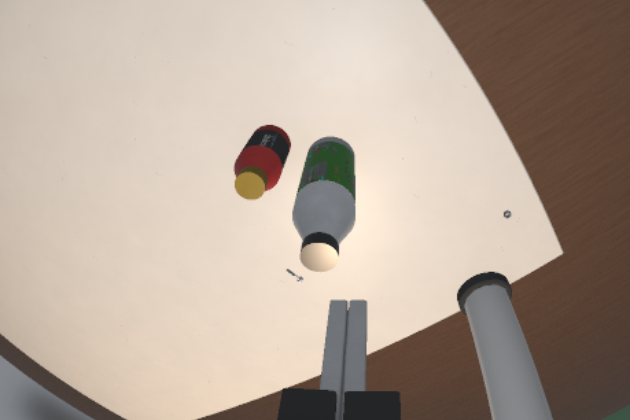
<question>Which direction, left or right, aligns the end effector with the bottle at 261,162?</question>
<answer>left</answer>
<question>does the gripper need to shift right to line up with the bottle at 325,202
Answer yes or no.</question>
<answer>no</answer>
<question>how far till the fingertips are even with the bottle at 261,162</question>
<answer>20.3 cm</answer>
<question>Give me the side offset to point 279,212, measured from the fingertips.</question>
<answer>11.3 cm to the left</answer>
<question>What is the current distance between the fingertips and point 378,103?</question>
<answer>29.0 cm</answer>
